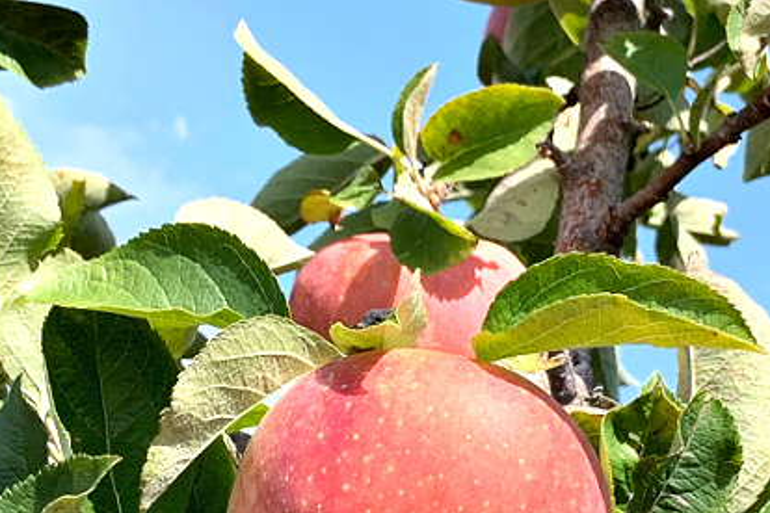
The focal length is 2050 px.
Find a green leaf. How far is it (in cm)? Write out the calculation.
Location: (607, 309)
Edge pixels: (488, 313), (737, 313)
Size in pixels = 737 - 488 = 249 px
Actual size ≈ 5.3 cm
Depth = focal length * actual size / size in pixels = 2050 * 5.3 / 249 = 43.6 cm
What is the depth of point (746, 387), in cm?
50.7
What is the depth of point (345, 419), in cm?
42.4
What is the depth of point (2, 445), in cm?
49.4
